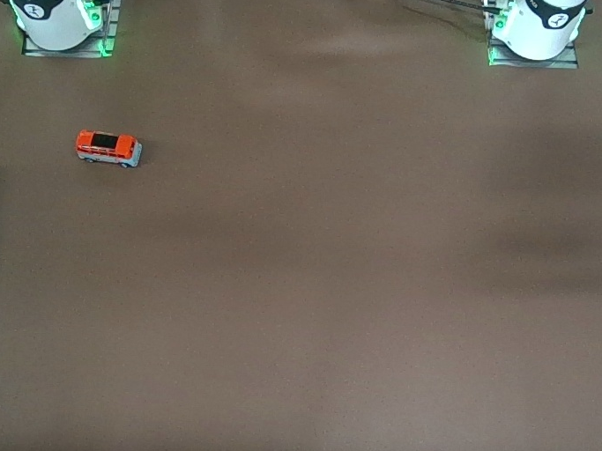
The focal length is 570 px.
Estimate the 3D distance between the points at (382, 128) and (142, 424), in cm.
74.1
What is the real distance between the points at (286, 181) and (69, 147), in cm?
45.1
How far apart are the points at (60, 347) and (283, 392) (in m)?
0.415
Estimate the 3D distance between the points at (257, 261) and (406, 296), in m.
0.289
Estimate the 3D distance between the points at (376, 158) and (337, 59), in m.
0.244
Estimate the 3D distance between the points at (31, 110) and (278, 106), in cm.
51.8
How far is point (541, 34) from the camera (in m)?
1.190
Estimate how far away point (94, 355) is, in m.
1.041
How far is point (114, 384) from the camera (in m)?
1.026
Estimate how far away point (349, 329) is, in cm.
105.7
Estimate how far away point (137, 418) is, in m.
1.005
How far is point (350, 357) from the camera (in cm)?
104.1
